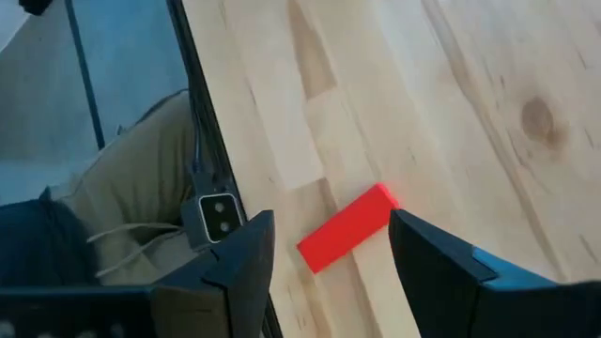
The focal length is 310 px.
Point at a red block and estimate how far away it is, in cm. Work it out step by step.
Location: (363, 217)
Edge pixels: (337, 213), (359, 242)
Size in pixels = sqrt((359 - 337)**2 + (242 - 213)**2) = 36 px
Physical size ~ 2.9 cm
Distance = focal length * physical size / size in pixels = 310 * 2.9 / 36 = 25.0 cm
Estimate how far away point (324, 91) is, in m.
0.269
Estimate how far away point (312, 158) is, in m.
0.274
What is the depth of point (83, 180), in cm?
55.2
